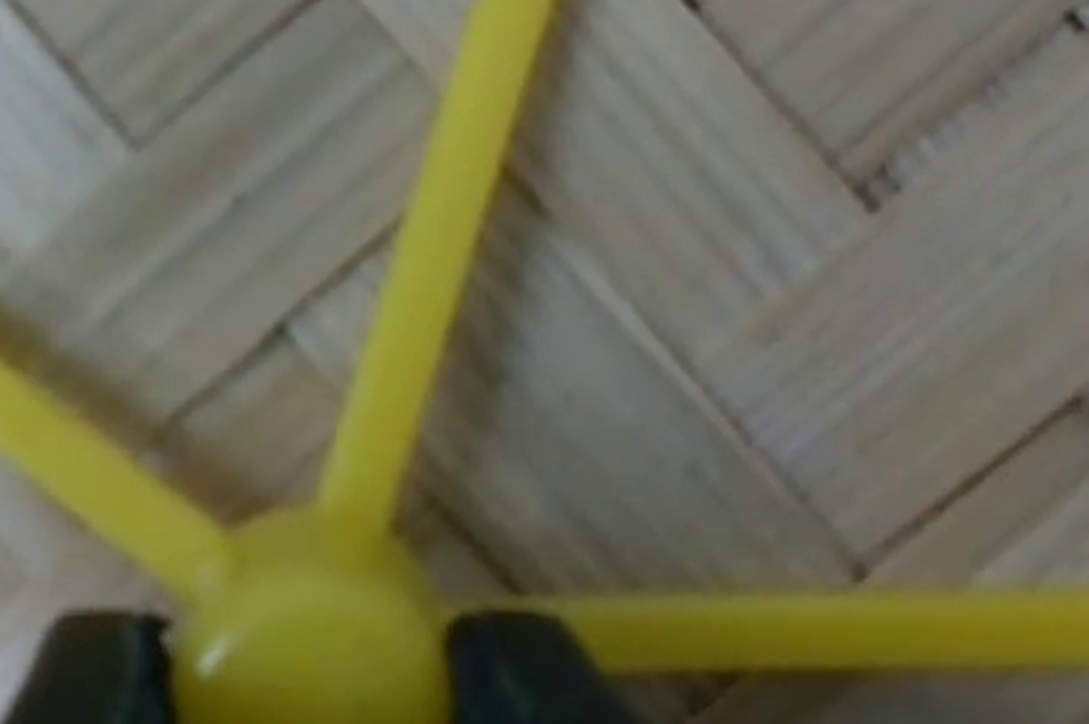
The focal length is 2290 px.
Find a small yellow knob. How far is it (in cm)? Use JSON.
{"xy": [315, 636], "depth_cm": 10.7}
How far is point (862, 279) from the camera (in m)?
0.12
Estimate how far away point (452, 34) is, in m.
0.13
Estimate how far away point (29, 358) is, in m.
0.13
